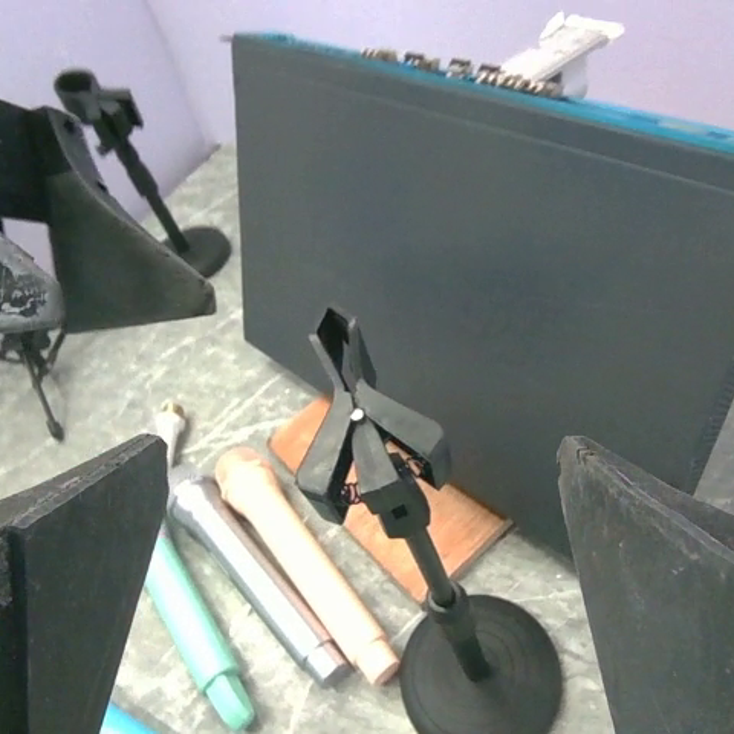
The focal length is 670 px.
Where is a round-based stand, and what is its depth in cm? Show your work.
Pixel: (505, 704)
Edge pixels: (401, 664), (560, 664)
Size in the image = 560 - 401 = 159 px
Actual size ≈ 10.8 cm
Depth = focal length · actual size / size in the image = 670 · 10.8 / 159 = 45.5 cm
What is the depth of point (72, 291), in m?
0.29
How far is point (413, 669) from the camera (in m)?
0.46
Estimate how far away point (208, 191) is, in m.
0.96
